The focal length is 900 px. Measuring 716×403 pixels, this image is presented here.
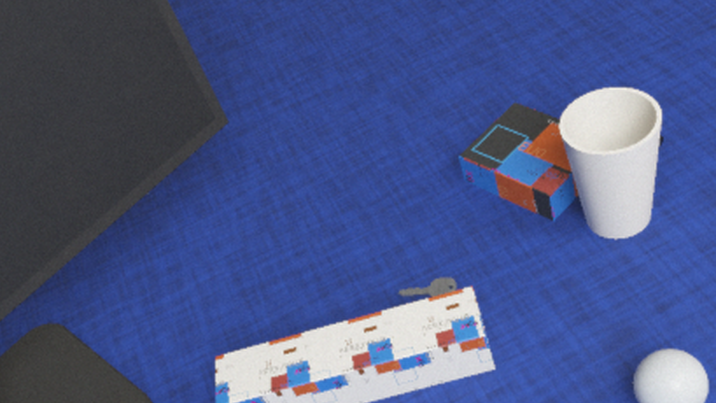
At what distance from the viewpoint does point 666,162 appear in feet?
2.254

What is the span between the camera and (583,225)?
666 millimetres

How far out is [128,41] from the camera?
618mm

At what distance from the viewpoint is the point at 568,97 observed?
770 mm

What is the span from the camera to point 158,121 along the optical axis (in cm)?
65.6

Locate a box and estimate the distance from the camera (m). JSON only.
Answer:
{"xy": [352, 363], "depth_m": 0.584}

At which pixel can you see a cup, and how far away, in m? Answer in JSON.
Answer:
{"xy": [613, 174], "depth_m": 0.594}

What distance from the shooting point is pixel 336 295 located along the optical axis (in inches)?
26.98

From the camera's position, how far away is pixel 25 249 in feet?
2.009

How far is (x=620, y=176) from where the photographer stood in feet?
1.952
